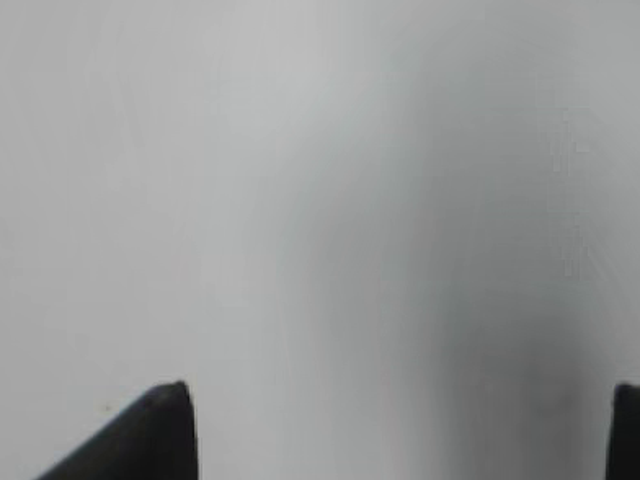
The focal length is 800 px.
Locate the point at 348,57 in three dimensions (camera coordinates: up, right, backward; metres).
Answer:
(0.067, 0.011, -0.293)

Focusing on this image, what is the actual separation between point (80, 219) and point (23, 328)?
5.2 cm

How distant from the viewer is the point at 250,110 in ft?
0.995

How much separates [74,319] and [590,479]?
215 mm

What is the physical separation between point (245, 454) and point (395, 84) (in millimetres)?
162

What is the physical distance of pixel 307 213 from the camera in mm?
309

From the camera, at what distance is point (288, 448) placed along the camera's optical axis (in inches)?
12.98

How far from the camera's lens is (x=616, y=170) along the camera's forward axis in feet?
0.945

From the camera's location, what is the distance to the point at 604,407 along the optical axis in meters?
0.306

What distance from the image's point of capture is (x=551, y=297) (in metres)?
0.301

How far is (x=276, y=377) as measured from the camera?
1.064ft

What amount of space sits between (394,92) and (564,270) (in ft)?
0.305

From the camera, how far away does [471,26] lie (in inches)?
11.22

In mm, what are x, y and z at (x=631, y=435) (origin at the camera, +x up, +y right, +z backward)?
(-26, 42, -105)

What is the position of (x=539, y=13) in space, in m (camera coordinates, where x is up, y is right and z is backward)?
(0.081, 0.078, -0.281)

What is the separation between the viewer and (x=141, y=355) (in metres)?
0.332

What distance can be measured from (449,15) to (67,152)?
0.155m

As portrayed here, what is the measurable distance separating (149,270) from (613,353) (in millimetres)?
183
